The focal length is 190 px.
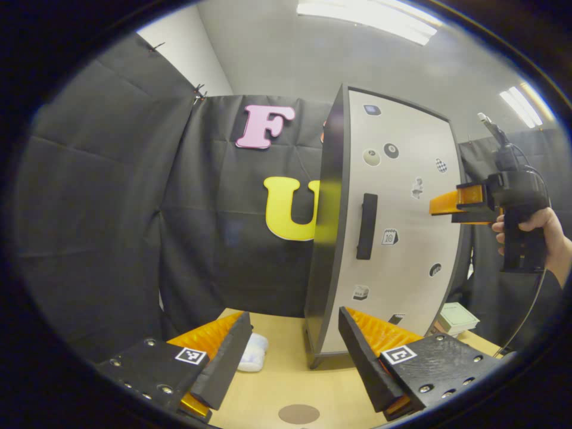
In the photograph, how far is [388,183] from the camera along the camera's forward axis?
0.395 m

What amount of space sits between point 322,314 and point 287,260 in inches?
17.50

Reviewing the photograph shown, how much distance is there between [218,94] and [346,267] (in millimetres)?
2464

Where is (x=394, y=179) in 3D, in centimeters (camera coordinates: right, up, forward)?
(25.7, 9.6, 39.5)

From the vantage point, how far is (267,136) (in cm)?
93.5

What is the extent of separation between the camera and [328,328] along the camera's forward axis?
0.392 m

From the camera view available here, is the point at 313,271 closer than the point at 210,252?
Yes

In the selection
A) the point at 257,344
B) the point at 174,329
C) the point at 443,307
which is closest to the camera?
the point at 443,307

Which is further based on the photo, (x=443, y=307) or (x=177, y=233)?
(x=177, y=233)

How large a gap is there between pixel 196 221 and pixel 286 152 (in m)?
0.591

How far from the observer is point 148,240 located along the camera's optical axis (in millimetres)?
695

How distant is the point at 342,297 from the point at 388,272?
12.9cm

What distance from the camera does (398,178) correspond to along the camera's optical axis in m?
0.395

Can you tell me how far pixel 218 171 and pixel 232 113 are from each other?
0.432m

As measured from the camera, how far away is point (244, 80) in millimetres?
1951

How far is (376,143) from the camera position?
0.400 m

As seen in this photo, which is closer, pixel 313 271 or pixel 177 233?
pixel 313 271

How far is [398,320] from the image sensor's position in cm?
38.2

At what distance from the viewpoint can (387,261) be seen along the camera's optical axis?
389 millimetres

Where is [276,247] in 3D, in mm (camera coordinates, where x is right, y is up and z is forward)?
(-45, -170, 849)

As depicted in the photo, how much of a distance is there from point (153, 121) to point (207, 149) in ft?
1.195

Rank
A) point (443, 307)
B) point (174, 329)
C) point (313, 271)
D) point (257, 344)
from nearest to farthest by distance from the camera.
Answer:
point (443, 307)
point (257, 344)
point (313, 271)
point (174, 329)

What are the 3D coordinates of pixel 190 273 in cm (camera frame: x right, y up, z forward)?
(-46.6, -32.1, 80.6)
